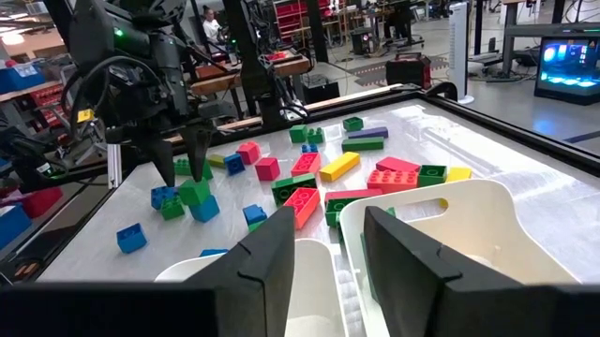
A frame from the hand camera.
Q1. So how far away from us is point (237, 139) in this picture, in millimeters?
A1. 801 millimeters

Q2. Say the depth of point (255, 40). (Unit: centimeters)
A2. 65.1 centimeters

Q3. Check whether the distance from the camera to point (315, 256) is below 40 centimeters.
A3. Yep

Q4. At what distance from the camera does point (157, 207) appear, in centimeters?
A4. 51.6 centimeters

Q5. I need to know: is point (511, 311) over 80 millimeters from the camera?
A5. Nope

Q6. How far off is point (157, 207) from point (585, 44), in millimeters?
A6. 3724 millimeters

